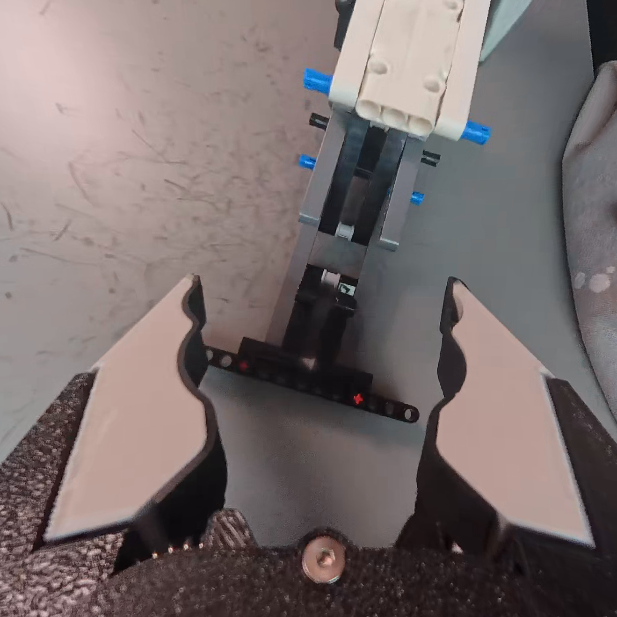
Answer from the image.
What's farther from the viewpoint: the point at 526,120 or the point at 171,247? The farther one is the point at 526,120.
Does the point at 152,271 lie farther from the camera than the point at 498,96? no
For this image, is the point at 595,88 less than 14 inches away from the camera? yes
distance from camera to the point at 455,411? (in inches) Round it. The depth is 3 inches.
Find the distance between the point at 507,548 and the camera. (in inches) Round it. Depth: 2 inches.
